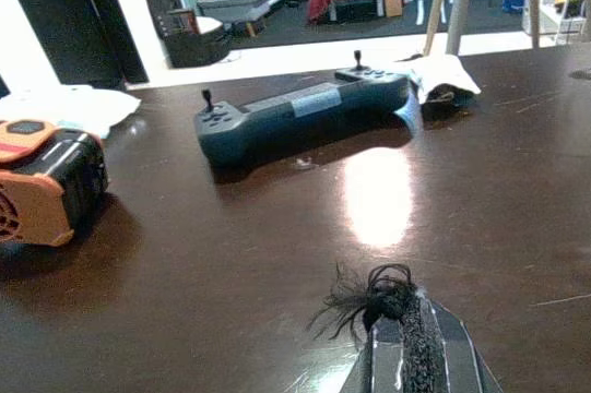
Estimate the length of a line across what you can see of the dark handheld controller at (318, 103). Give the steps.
Physical span ≈ 17.9 cm
Endpoints: (196, 134), (406, 81)
Span in pixels = sqrt((406 - 196)^2 + (134 - 81)^2) = 217 px
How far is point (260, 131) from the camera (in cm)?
34.9
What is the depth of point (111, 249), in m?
0.28
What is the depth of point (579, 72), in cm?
43.0
